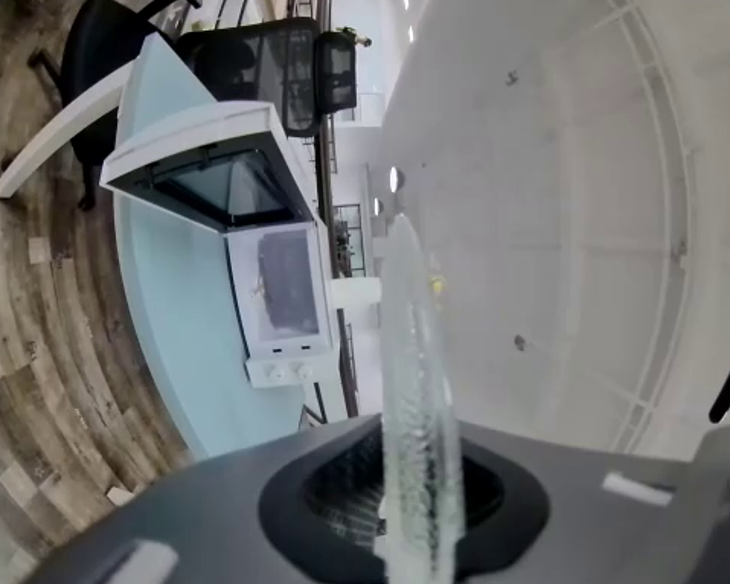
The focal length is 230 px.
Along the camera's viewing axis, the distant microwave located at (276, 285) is 0.58 m out.
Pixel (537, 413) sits 2.49 m from the camera.
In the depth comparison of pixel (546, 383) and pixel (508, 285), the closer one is pixel (546, 383).
